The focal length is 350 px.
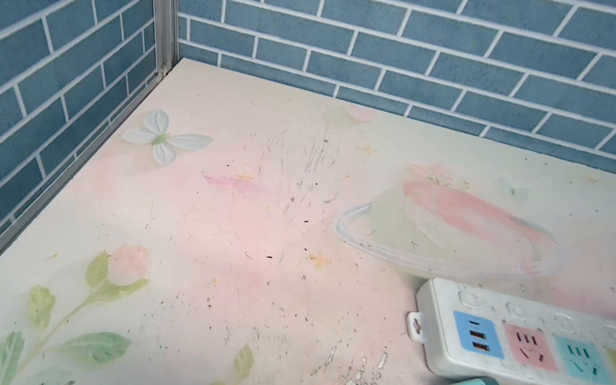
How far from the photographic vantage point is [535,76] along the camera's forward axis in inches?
24.06

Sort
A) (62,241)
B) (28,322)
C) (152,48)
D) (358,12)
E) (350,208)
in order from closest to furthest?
(28,322)
(62,241)
(350,208)
(358,12)
(152,48)

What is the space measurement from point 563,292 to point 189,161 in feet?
1.439

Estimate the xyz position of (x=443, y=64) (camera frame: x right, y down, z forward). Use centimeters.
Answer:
(19.3, -17.7, 60.5)

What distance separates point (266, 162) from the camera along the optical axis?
0.459 meters

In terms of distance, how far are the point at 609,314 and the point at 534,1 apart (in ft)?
1.199

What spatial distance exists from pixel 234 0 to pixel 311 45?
137mm

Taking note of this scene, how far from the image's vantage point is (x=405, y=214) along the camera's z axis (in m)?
0.456

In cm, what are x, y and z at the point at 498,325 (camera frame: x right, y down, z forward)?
(15.8, 10.9, 33.5)

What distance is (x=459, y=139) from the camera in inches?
24.15

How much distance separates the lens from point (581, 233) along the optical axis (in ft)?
1.703

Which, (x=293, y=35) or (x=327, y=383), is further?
(x=293, y=35)

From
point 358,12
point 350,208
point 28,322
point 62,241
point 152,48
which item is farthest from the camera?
point 152,48

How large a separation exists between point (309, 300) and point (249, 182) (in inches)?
6.27

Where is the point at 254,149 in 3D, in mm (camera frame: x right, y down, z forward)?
(-76, -53, 474)

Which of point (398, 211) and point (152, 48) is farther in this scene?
point (152, 48)

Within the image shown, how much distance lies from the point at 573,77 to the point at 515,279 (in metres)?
0.331

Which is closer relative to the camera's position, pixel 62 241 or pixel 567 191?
pixel 62 241

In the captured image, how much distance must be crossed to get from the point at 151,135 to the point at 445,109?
0.479 meters

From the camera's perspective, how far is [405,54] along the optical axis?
59.8 cm

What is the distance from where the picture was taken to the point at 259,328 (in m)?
0.294

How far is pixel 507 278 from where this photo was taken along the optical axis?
16.77 inches

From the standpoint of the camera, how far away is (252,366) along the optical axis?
270 mm
